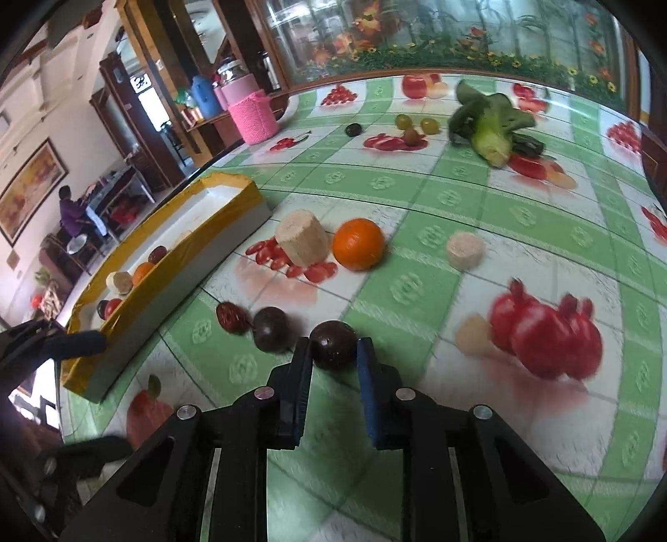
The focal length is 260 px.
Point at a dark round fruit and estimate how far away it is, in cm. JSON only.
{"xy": [332, 342], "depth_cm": 12.1}
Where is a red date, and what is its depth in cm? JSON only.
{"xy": [230, 316], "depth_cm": 16.6}
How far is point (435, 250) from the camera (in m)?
0.167
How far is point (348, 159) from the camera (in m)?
0.285
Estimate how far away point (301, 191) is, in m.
0.266
